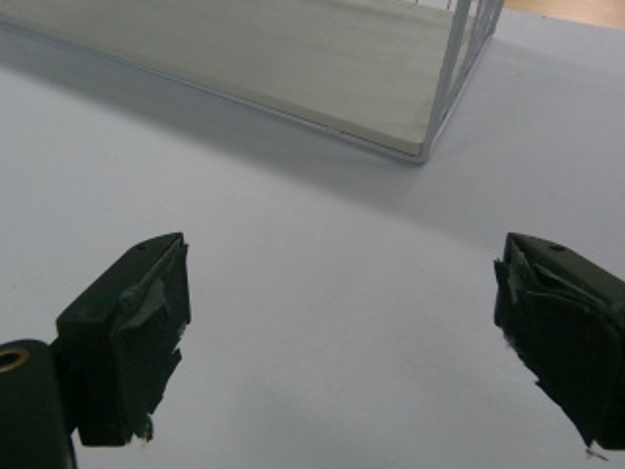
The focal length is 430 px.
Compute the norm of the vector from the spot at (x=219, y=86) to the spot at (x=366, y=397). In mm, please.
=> 223 mm
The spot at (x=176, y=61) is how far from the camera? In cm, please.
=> 31 cm
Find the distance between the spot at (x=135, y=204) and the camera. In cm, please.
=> 25 cm
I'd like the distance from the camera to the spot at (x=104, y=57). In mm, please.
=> 330 mm
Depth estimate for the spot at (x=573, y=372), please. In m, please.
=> 0.07 m
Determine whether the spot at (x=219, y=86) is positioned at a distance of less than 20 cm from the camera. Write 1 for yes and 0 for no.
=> 0
